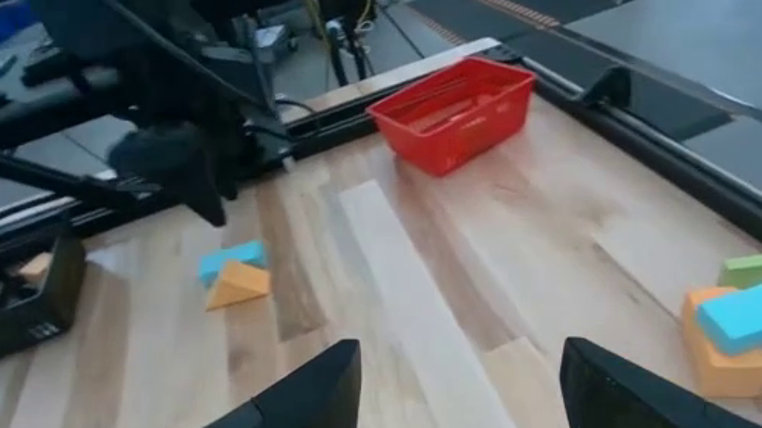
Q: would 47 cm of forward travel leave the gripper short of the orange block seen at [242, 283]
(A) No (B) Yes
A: A
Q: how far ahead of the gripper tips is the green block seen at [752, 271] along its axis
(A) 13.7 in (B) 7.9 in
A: B
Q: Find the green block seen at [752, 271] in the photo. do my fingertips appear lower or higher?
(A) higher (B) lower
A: B
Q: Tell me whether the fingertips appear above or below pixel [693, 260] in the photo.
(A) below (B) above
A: A
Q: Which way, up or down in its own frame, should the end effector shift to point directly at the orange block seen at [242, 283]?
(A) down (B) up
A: A
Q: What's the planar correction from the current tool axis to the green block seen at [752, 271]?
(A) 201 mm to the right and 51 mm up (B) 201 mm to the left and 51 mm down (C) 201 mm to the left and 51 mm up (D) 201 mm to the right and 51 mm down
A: D
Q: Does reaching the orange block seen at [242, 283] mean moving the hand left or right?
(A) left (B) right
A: A
